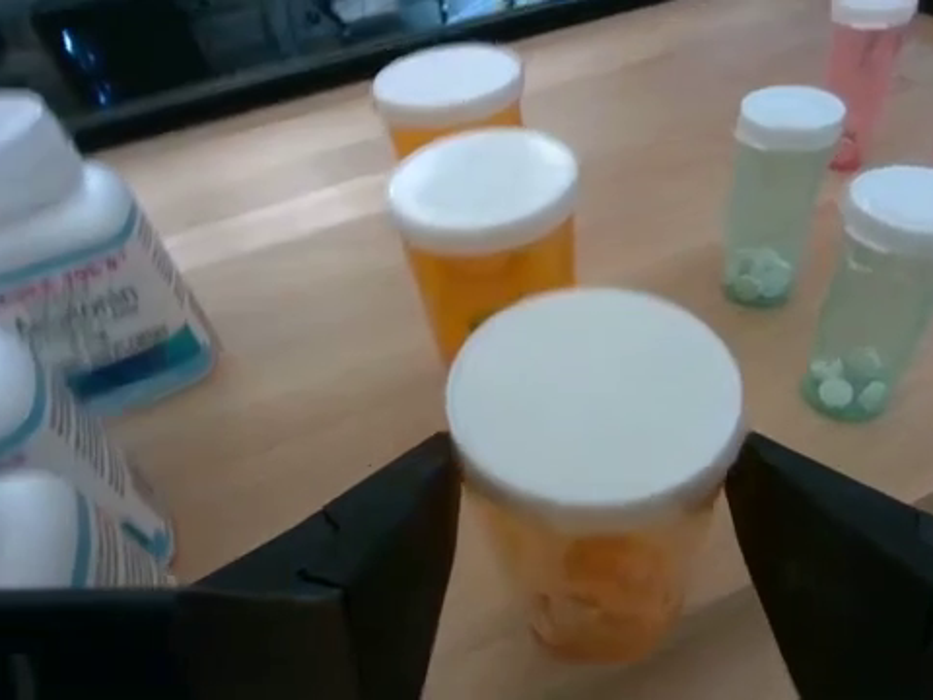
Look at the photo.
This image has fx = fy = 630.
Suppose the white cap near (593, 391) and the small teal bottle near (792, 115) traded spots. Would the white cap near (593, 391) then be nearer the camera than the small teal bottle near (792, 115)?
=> No
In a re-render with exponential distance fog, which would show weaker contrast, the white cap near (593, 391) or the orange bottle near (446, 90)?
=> The orange bottle
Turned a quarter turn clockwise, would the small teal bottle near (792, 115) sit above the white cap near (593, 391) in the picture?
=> No
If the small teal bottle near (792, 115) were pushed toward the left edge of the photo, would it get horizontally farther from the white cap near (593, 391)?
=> No
